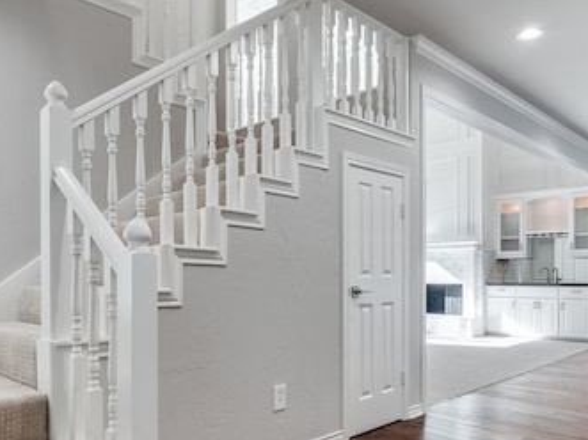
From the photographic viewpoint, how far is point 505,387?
4.64m

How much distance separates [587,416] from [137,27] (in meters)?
4.09

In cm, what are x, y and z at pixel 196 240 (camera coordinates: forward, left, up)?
(253, 47, -11)

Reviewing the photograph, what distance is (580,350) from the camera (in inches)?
268

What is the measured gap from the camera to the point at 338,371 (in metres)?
3.14

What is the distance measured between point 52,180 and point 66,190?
0.43 feet

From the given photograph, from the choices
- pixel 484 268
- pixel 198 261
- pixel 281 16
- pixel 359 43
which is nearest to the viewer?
pixel 198 261

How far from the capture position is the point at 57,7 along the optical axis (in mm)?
3178

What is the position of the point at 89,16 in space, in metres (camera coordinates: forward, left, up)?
(3.33, 1.24, 1.21)

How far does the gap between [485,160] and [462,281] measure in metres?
2.03

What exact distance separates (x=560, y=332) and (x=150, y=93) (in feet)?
22.8

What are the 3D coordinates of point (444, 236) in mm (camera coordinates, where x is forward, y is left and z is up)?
(8971, -2511, -324)

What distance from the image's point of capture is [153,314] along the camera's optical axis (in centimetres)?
158

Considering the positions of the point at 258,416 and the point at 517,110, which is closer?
the point at 258,416

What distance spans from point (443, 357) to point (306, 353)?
3962 millimetres

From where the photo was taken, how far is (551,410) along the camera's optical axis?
3867 millimetres

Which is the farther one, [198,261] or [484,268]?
[484,268]

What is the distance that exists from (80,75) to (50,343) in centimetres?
196

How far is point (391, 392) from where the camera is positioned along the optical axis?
355 cm

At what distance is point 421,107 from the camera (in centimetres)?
402

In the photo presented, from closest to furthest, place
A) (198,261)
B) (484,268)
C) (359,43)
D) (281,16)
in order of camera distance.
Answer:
(198,261) → (281,16) → (359,43) → (484,268)

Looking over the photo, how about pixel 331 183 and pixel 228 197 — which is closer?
pixel 228 197

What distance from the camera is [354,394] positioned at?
323cm
